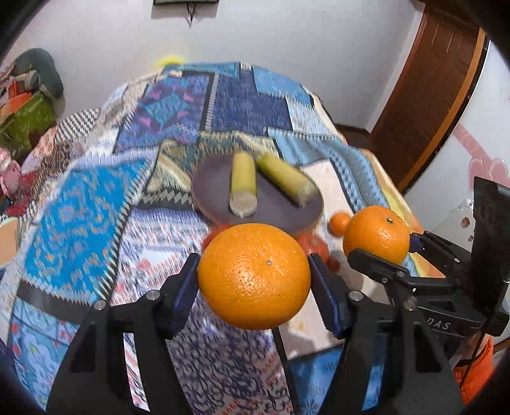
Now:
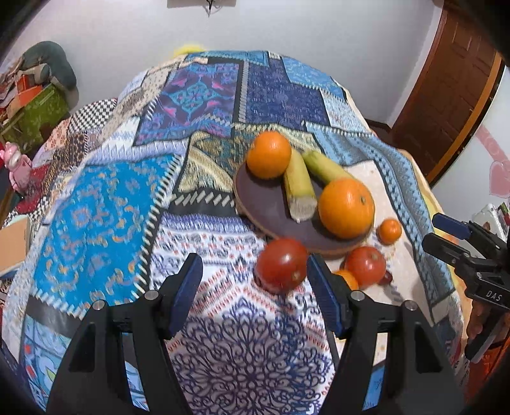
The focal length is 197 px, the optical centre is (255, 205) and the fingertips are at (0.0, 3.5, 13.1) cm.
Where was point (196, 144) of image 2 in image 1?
[164, 150]
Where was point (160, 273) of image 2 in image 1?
[127, 256]
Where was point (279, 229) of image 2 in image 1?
[225, 220]
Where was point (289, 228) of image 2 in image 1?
[235, 220]
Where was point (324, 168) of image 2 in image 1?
[274, 168]
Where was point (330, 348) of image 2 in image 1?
[271, 328]
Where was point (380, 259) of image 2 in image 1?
[321, 246]
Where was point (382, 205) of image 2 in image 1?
[337, 200]
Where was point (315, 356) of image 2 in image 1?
[256, 333]
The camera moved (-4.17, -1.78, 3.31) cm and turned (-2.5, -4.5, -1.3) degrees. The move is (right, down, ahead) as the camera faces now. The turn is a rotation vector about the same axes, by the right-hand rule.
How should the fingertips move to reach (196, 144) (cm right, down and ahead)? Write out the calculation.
Match in image 1: (164, 150)
Lens distortion: too large to triangulate
Depth by eye ≈ 27.8 cm
Right of the camera ≈ -9.0 cm
Down from the camera ≈ -9.4 cm
From the fingertips = (right, down, depth) - fingertips = (-9.0, -9.4, 27.8) - (0.0, 3.5, 13.1) = (-9.0, -12.9, 14.7) cm
Is that point where the fingertips would close? no
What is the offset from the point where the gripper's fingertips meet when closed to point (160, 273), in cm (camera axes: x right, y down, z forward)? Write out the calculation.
Match in image 1: (127, 256)
Lens distortion: significant, but it mostly cancels in the depth
With the camera's turn undone = (127, 256) rotated by (2.5, 4.5, 1.3) degrees = (148, 242)
Shift in y = 242 - 273 = -31 px
Pixels from centre = 242 - 205 = 37 px
Depth = (focal length * move down - pixels from centre * move ahead) / shift = (197 * (-1.78) - 37 * 3.31) / (-31) = (-350.66 - 122.47) / (-31) = -473.13 / (-31) = 15.3 cm
Right of the camera ≈ -8.5 cm
Down from the camera ≈ 6.0 cm
From the fingertips = (right, down, depth) - fingertips = (-8.5, 6.0, 15.3) - (0.0, 3.5, 13.1) = (-8.5, 2.5, 2.2) cm
Is that point where the fingertips would close? no
